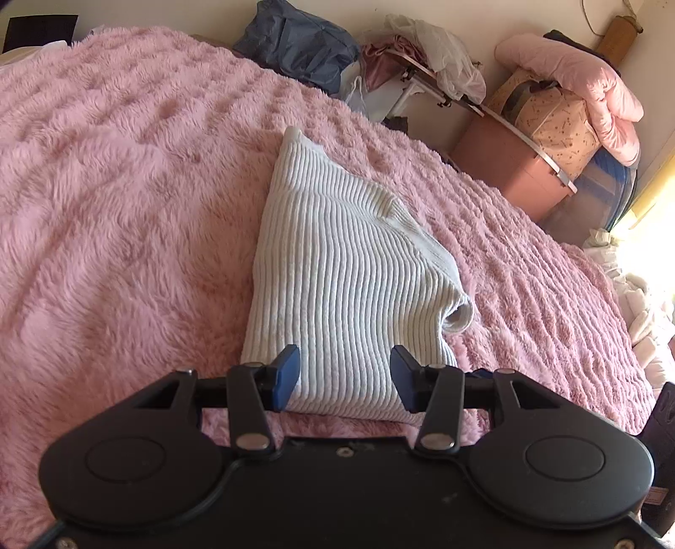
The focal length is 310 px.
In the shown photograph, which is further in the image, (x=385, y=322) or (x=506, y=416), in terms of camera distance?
(x=385, y=322)

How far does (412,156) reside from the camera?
722 millimetres

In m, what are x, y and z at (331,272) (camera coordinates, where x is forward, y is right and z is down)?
(0.216, -0.011, -0.002)

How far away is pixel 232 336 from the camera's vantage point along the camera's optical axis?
187 millimetres

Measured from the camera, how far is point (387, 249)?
0.260 meters

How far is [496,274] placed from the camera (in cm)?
46.4

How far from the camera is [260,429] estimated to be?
2.47 inches

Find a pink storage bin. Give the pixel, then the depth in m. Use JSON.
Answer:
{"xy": [515, 173], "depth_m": 1.193}

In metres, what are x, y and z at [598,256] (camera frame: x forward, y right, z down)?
(1.079, 1.129, -0.084)

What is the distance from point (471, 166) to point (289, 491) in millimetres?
1638

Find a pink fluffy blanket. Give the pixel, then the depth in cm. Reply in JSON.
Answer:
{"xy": [127, 190], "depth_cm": 20.2}

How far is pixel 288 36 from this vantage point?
1.016 metres

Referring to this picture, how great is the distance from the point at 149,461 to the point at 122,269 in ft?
0.547

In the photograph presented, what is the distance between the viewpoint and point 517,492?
1.60 inches

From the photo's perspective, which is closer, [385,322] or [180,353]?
[180,353]

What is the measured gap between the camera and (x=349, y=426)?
0.183m

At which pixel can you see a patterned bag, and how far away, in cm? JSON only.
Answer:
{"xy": [553, 120], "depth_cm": 100.5}

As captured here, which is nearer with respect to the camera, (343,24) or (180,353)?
(180,353)

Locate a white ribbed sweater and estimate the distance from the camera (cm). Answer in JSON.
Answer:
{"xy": [338, 270], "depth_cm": 22.0}

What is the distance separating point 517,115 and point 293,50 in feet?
3.401

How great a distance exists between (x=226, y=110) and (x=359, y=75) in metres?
1.211
